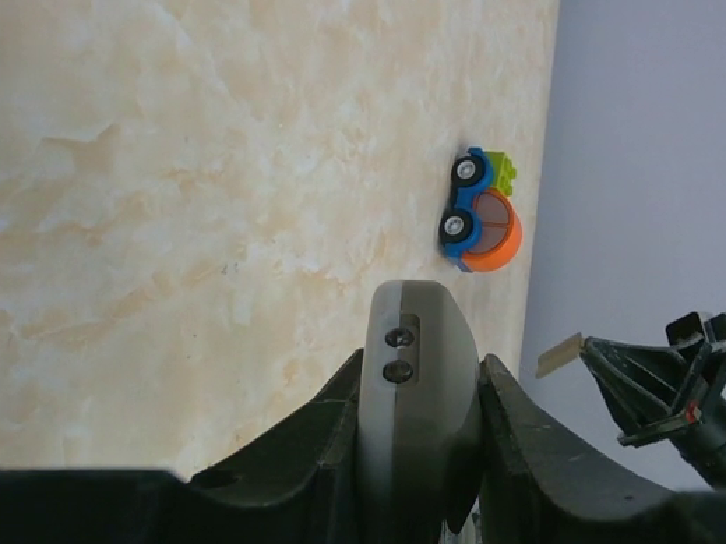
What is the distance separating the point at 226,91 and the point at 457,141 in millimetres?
273

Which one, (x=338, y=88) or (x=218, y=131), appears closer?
(x=218, y=131)

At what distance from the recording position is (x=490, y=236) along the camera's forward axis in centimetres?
47.1

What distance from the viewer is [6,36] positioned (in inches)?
7.18

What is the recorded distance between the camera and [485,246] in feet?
1.545

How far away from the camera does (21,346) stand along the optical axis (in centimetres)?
19.6

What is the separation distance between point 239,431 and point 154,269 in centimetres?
9.6

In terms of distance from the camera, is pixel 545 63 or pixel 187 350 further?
pixel 545 63

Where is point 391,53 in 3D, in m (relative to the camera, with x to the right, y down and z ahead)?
(0.019, -0.136, 0.379)

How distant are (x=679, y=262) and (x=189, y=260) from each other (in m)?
0.682

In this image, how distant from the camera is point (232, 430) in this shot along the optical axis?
0.288 metres

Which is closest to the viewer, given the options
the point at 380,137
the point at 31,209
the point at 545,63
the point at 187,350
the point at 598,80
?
the point at 31,209

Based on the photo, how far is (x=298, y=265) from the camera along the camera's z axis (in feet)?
1.044

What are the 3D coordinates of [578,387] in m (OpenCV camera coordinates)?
(0.301, 0.161, 0.811)

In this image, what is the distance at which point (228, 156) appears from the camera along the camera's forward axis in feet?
0.871

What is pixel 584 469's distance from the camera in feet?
0.248

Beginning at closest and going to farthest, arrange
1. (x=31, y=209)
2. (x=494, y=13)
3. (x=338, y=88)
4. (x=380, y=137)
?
1. (x=31, y=209)
2. (x=338, y=88)
3. (x=380, y=137)
4. (x=494, y=13)

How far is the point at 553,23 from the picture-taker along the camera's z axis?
730 mm

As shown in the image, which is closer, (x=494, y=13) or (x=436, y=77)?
(x=436, y=77)

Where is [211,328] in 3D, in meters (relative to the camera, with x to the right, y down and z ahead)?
(-0.065, 0.025, 0.268)

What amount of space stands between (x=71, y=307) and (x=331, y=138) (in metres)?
0.169

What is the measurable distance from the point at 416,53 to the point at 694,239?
1.682 ft

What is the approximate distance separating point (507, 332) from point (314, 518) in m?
0.671
